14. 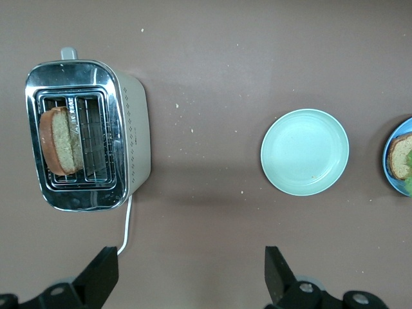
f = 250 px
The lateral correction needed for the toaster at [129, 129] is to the left.
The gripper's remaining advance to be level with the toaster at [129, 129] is 11 inches.
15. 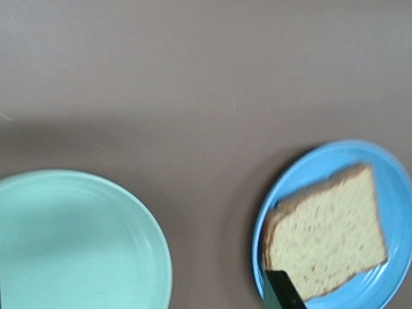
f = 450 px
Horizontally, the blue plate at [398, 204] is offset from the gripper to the right.
